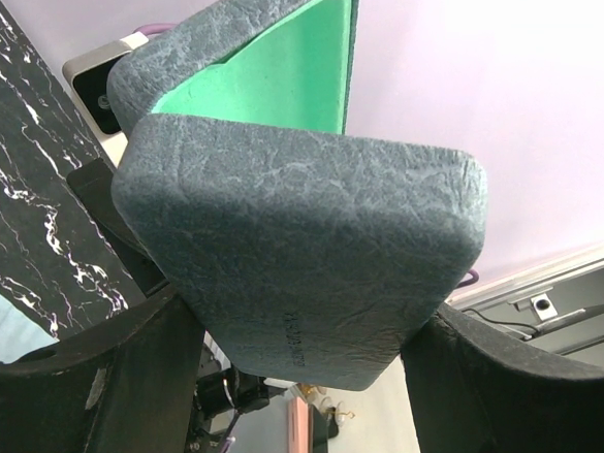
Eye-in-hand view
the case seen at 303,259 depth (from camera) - 7.3 centimeters
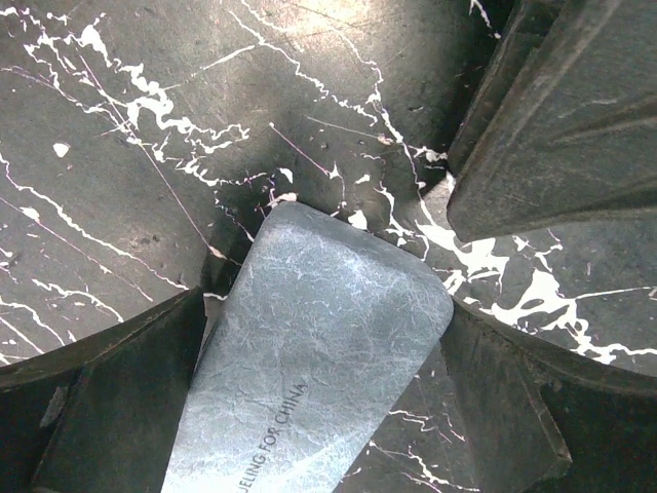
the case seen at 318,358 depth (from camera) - 12.8 centimeters
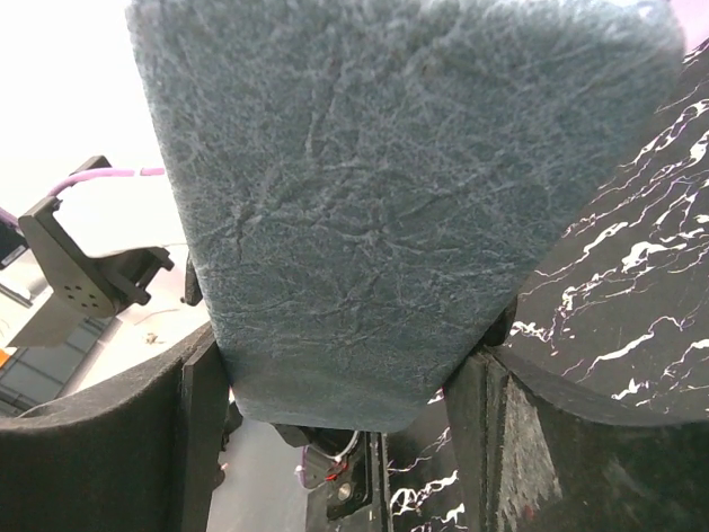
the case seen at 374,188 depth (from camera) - 7.0 centimeters
